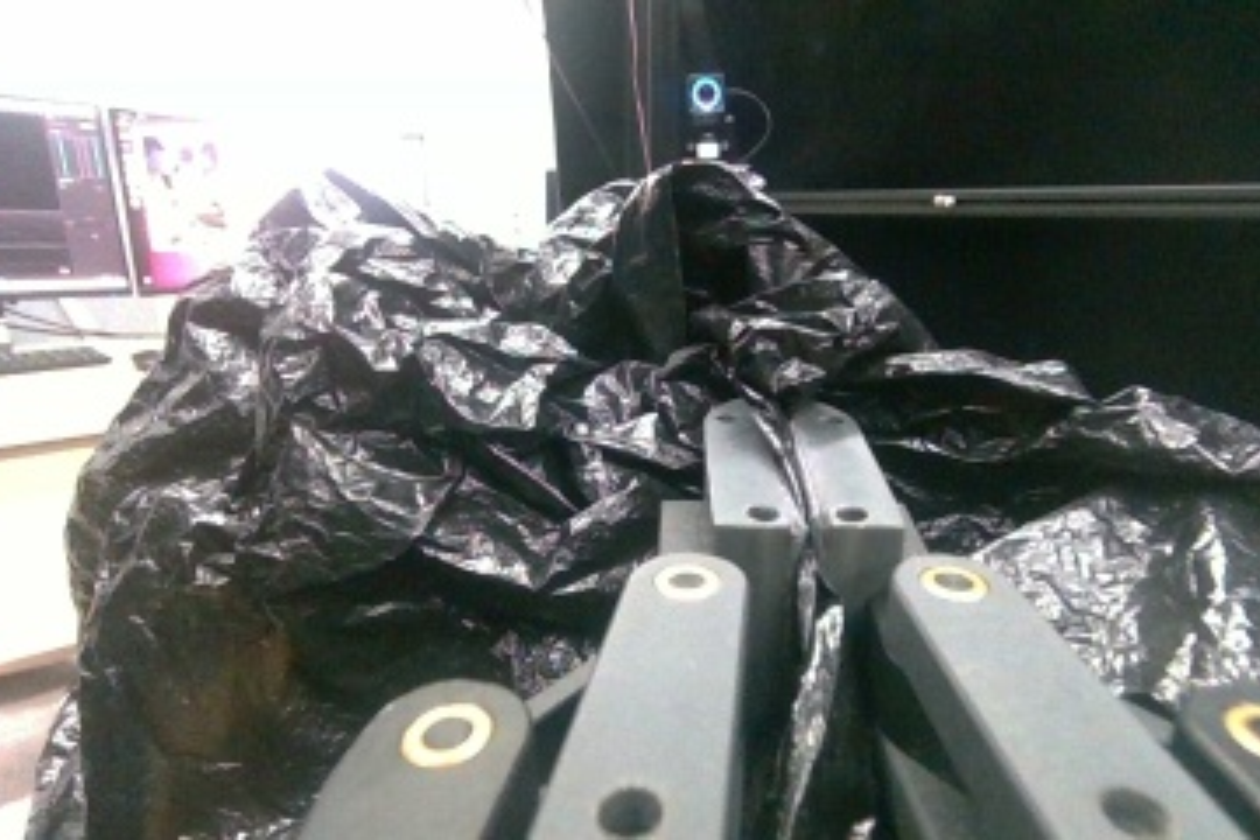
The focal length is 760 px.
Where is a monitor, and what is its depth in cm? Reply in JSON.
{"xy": [36, 218], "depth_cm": 138.0}
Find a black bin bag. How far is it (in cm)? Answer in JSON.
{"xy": [397, 453], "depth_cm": 11.1}
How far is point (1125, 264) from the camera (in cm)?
100.6
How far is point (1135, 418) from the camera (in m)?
0.11
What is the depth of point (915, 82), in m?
1.16
